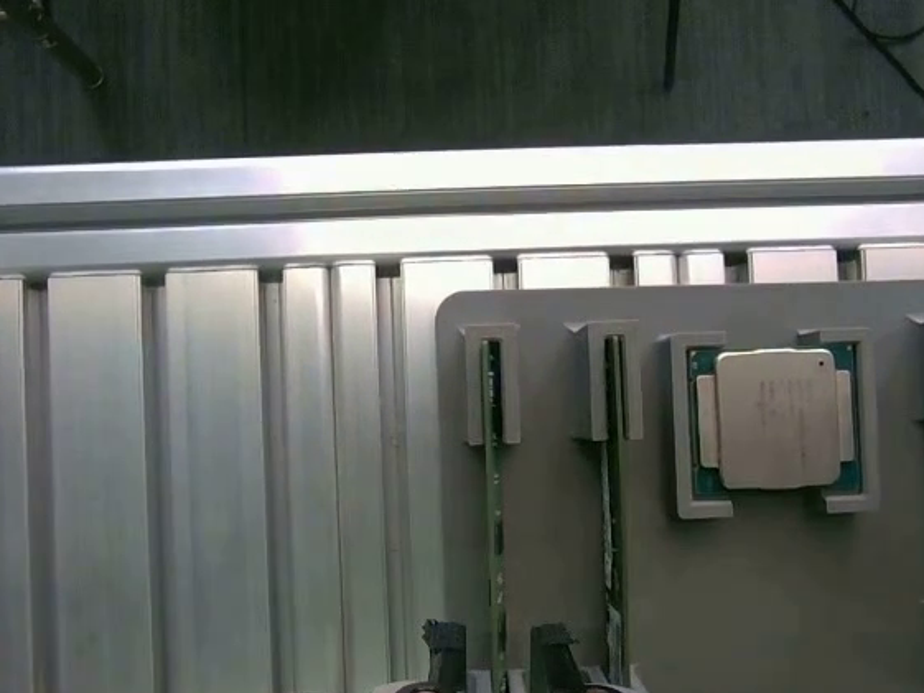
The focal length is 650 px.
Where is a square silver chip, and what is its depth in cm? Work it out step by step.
Position in the image: (776, 394)
Edge pixels: (774, 349), (781, 487)
Size in the image = sqrt((781 - 774)^2 + (487 - 349)^2) = 138 px
Physical size ≈ 4.3 cm
Distance = focal length * physical size / size in the image = 650 * 4.3 / 138 = 20.3 cm
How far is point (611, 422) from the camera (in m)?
0.188
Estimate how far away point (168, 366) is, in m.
0.217
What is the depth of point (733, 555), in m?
0.211
